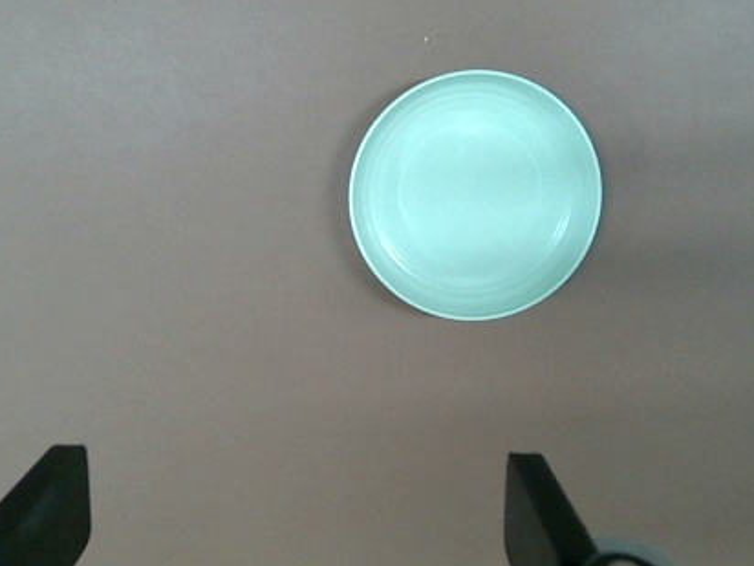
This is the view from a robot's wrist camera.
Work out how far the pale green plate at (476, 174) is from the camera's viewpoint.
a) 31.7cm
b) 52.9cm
b
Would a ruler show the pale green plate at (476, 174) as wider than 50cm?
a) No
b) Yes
a
